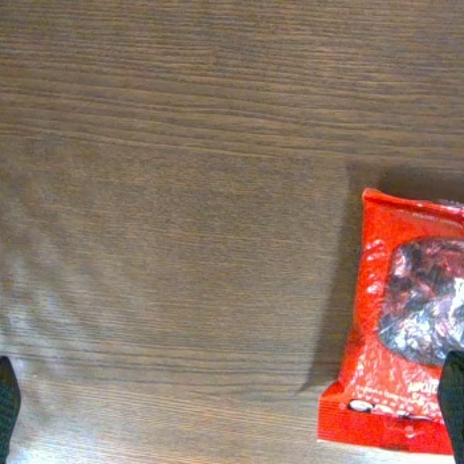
In this image, how far are the gripper's fingertips from the red snack bag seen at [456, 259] (metres)?
=> 0.195
